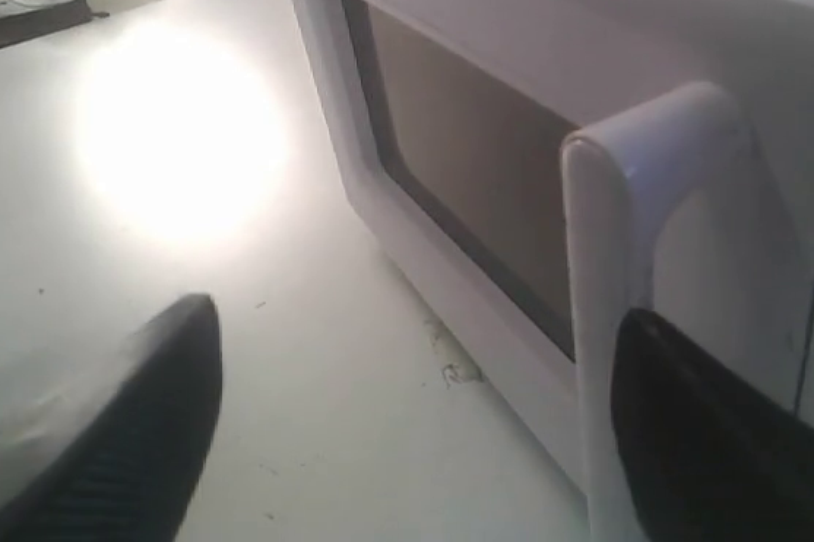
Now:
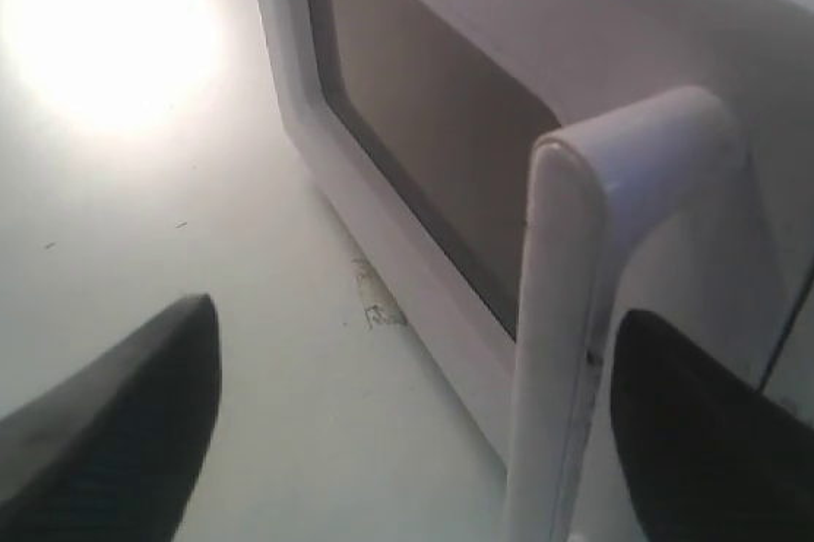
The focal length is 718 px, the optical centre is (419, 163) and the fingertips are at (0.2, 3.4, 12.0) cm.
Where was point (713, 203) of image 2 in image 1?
[732, 186]
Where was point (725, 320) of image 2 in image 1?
[761, 297]
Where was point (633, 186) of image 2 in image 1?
[649, 168]
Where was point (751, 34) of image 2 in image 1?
[737, 25]
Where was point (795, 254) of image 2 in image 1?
[808, 215]
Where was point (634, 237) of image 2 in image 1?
[658, 216]
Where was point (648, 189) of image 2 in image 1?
[664, 171]
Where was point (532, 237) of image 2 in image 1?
[571, 230]
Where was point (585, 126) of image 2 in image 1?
[603, 124]
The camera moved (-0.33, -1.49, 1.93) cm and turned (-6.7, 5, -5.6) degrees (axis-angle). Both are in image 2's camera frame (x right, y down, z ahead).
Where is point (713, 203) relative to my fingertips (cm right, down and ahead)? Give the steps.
Same point in image 1: (732, 186)
Lens distortion: small
Without the rotation = (732, 186) rotated by (6.7, -5, 5.6) degrees = (661, 129)
Shift in y = 129 - 203 = -74 px
Pixels from centre = 129 - 163 = -34 px
Depth = (focal length * move down - pixels from centre * move ahead) / shift = (718 * (-1.49) - (-34) * 1.93) / (-74) = (-1069.82 - (-65.62)) / (-74) = -1004.2 / (-74) = 13.6 cm
Right of the camera = (x - centre x) * depth / focal length = (713 - 419) * 13.6 / 718 = 5.6 cm
Down from the camera = (y - centre y) * depth / focal length = (203 - 163) * 13.6 / 718 = 0.8 cm
From the fingertips = (right, down, depth) - fingertips = (5.6, 0.8, 13.6) - (0.2, 3.4, 12.0) = (5.4, -2.6, 1.6) cm
Between the fingers? no
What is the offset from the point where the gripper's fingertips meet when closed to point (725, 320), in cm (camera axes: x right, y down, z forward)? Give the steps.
Same point in image 1: (761, 297)
Lens distortion: small
Without the rotation = (761, 297) rotated by (6.7, -5, 5.6) degrees = (672, 236)
Shift in y = 236 - 320 = -84 px
Pixels from centre = 236 - 163 = 73 px
Depth = (focal length * move down - pixels from centre * move ahead) / shift = (718 * (-1.49) - 73 * 1.93) / (-84) = (-1069.82 - 140.89) / (-84) = -1210.71 / (-84) = 14.4 cm
Right of the camera = (x - centre x) * depth / focal length = (725 - 419) * 14.4 / 718 = 6.1 cm
Down from the camera = (y - centre y) * depth / focal length = (320 - 163) * 14.4 / 718 = 3.1 cm
From the fingertips = (right, down, depth) - fingertips = (6.1, 3.1, 14.4) - (0.2, 3.4, 12.0) = (5.9, -0.3, 2.4) cm
Between the fingers? no
